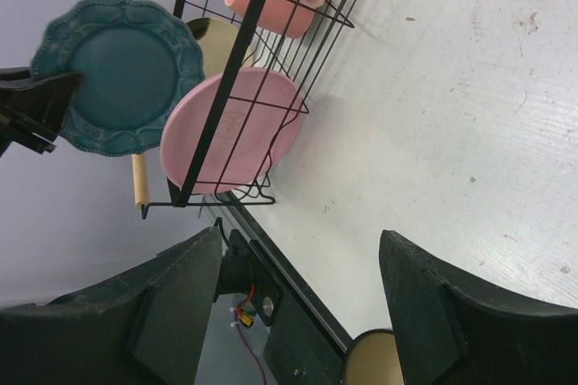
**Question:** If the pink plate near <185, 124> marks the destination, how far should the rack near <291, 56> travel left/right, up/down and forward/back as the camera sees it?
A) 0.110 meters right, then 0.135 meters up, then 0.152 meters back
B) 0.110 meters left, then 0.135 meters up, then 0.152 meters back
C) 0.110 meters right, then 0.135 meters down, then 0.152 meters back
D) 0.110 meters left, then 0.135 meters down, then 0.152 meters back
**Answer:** D

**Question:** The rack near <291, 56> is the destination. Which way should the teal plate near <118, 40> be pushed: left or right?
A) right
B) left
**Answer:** A

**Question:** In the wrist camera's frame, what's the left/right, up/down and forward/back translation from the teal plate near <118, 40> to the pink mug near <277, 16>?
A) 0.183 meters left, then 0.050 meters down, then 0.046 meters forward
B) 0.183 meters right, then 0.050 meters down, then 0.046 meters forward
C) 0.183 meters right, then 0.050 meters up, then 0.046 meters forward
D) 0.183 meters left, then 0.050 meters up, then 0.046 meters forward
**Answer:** C

